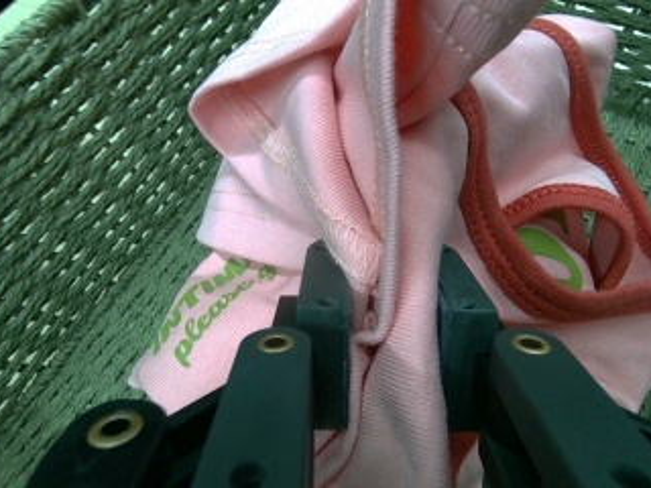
Judging by depth only, is the spot at (169, 216) nearer to the viewer than the pink shirt @ (385, 153)?
Answer:
no
What distance separates the basket @ (27, 253) from the camera?
Answer:
Estimated at 18.8 cm.
What's the 3D distance the basket @ (27, 253) to the spot at (169, 216)?
Answer:
My estimate is 7.3 cm.
